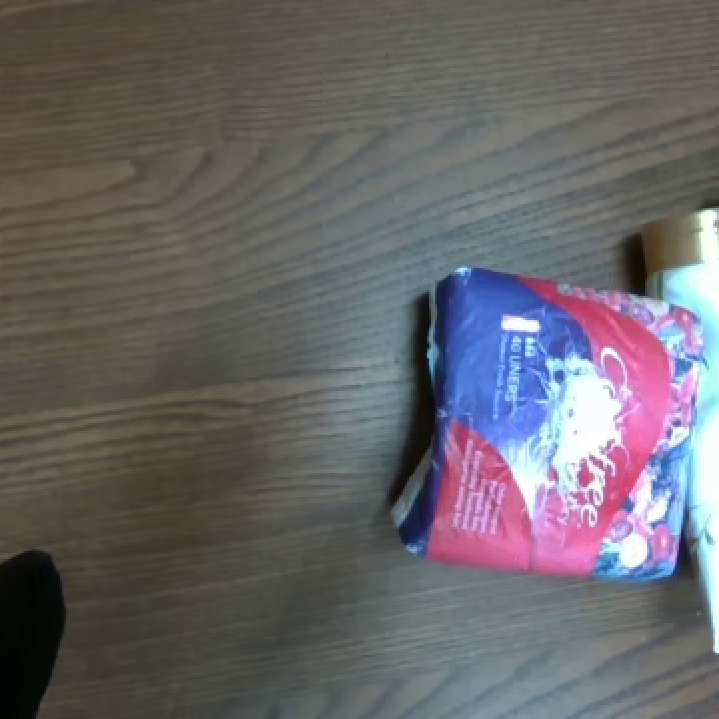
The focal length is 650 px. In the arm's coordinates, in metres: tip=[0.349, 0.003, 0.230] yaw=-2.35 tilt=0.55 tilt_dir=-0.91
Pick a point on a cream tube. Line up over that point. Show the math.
Cream tube: pixel (702, 270)
Spot straight below the gripper: (349, 467)
Offset right in the image ≈ 0.167 m
Offset up in the image ≈ 0.097 m
Image right, in the arm's axes = (cos(yaw), sin(yaw)) = (cos(-2.35), sin(-2.35)) = (-0.703, -0.711)
Image up, in the arm's axes = (-sin(yaw), cos(yaw)) = (0.711, -0.703)
Move = offset right × image right + offset up × image up = 0.167 × (-0.703, -0.711) + 0.097 × (0.711, -0.703) = (-0.048, -0.187) m
Target = tip + move = (0.349, 0.003) + (-0.048, -0.187) = (0.301, -0.184) m
Length of the move = √((-0.048)² + (-0.187)²) = 0.193 m
Lined up before the move (within 0.02 m)? 0.193 ≥ 0.02, so no
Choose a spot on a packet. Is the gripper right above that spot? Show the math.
Packet: pixel (548, 488)
Spot straight below the gripper: (349, 467)
Offset right in the image ≈ 0.084 m
Offset up in the image ≈ -0.004 m
Image right, in the arm's axes = (cos(yaw), sin(yaw)) = (cos(-2.35), sin(-2.35)) = (-0.703, -0.711)
Image up, in the arm's axes = (-sin(yaw), cos(yaw)) = (0.711, -0.703)
Move = offset right × image right + offset up × image up = 0.084 × (-0.703, -0.711) + (-0.004) × (0.711, -0.703) = (-0.062, -0.057) m
Target = tip + move = (0.349, 0.003) + (-0.062, -0.057) = (0.287, -0.054) m
Length of the move = √((-0.062)² + (-0.057)²) = 0.084 m
Lined up (within 0.02 m)? 0.084 ≥ 0.02, so no
